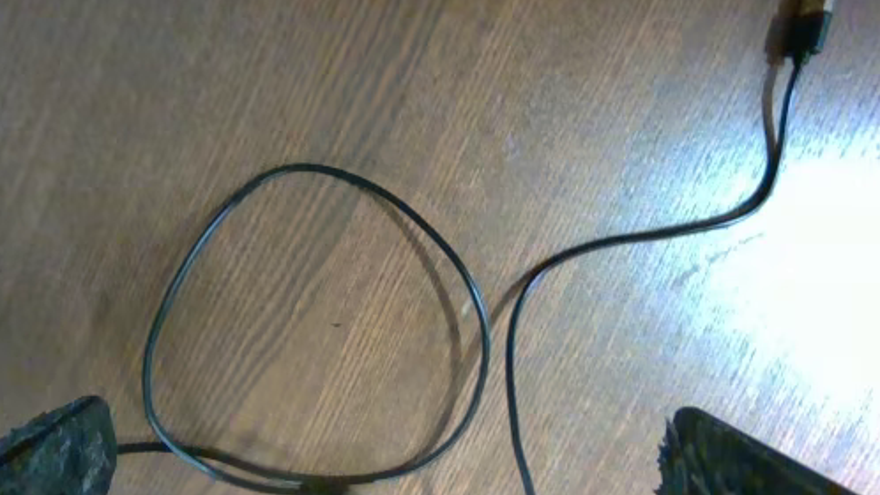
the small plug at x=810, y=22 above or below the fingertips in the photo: above
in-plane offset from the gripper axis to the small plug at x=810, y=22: 0.171 m right, 0.048 m up
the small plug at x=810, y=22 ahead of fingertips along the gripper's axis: 0.178 m
